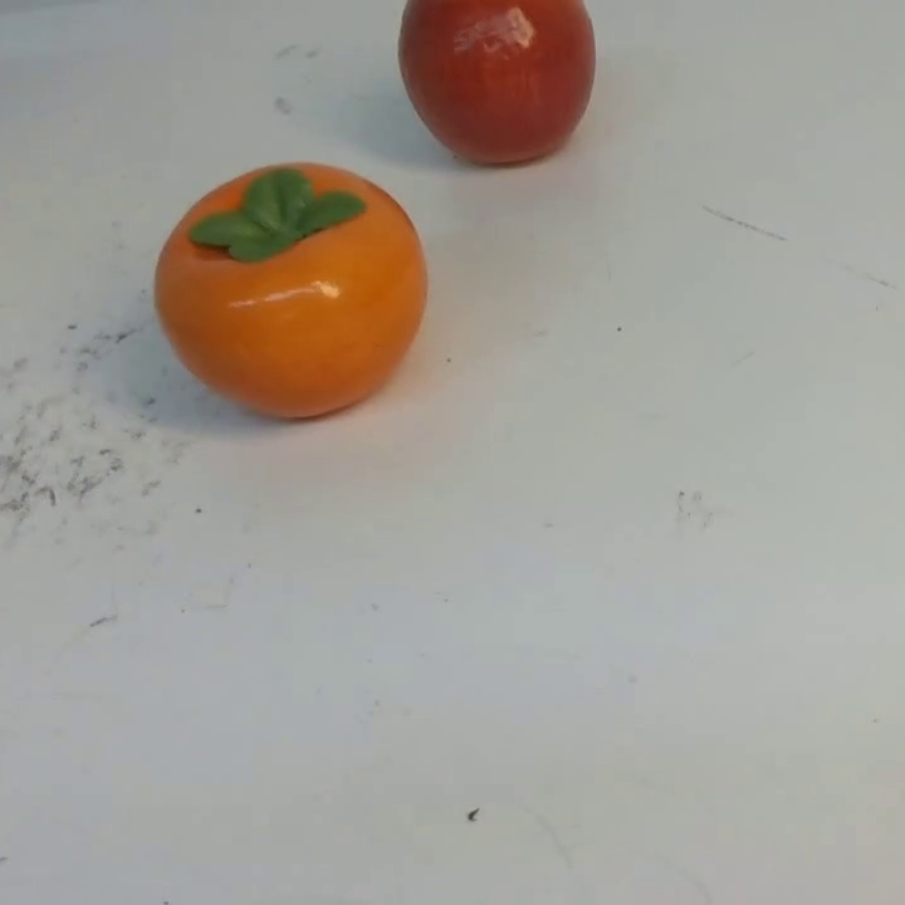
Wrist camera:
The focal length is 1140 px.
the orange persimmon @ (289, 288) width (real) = 3 in
